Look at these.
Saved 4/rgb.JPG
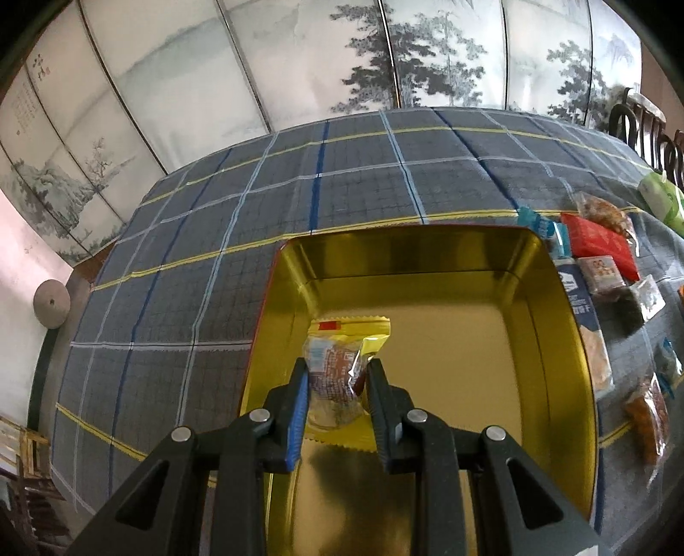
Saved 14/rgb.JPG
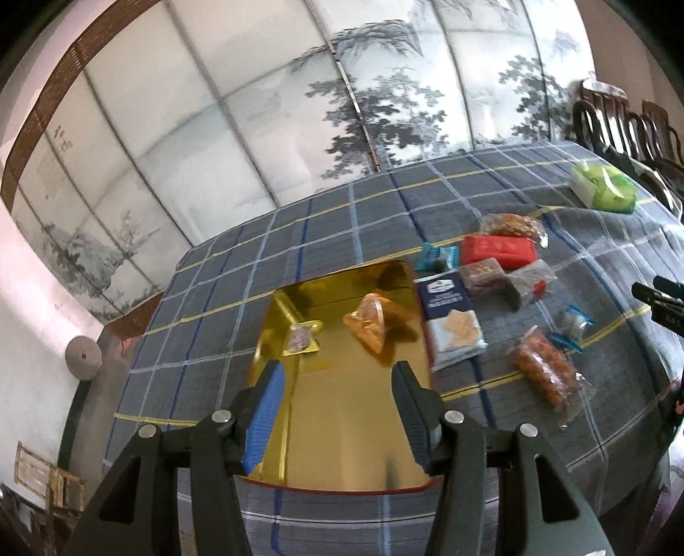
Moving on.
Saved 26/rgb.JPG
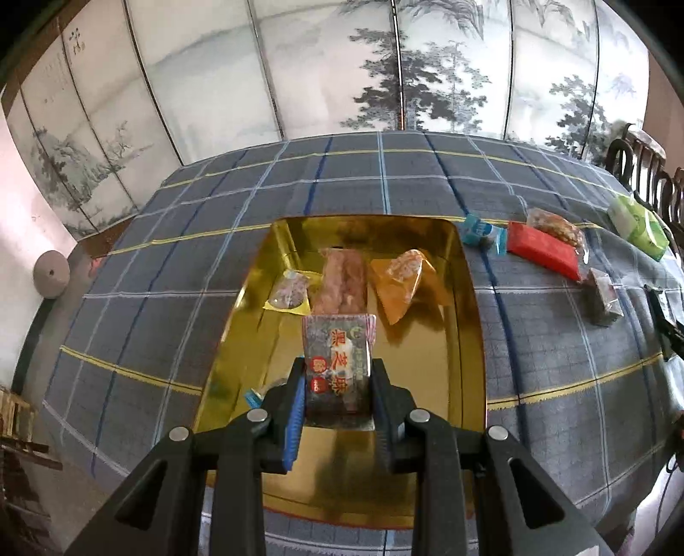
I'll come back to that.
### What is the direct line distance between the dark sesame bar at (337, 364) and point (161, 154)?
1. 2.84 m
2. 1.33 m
2.

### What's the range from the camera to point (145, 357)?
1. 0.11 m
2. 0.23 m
2.

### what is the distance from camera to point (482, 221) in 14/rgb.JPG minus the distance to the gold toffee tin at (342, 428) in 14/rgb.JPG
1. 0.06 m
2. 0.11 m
2.

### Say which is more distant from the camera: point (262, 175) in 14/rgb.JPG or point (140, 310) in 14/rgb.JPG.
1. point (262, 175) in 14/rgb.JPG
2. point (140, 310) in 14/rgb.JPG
2.

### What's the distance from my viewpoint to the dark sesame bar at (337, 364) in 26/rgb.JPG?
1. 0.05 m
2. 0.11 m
2.

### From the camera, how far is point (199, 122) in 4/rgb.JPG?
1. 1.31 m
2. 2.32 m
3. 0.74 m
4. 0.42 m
3.

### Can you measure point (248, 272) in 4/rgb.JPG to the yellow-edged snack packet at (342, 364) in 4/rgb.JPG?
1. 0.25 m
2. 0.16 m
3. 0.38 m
2.

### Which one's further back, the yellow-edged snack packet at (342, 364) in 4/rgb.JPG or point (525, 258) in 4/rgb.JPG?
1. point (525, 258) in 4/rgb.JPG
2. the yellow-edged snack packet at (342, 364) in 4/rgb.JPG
1.

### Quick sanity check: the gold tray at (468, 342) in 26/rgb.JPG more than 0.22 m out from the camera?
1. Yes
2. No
2.

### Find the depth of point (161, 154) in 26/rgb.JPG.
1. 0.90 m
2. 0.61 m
1.

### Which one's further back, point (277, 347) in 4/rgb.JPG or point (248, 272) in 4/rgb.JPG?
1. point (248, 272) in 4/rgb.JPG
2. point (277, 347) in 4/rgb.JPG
1.

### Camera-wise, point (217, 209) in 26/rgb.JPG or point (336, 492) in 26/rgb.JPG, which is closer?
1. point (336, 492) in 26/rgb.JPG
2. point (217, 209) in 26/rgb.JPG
1.

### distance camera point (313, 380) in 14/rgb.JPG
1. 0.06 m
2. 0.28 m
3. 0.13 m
2.

